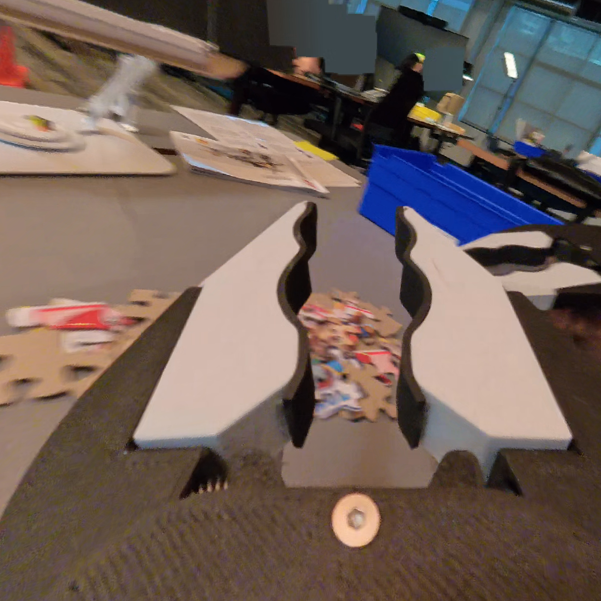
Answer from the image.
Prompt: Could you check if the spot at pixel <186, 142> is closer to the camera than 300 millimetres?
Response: nope

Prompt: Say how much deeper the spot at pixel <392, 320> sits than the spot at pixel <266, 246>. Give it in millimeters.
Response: 249 millimetres

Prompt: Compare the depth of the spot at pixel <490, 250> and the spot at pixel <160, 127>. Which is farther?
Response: the spot at pixel <160, 127>

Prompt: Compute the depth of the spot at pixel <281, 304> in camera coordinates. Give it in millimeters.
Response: 93 millimetres

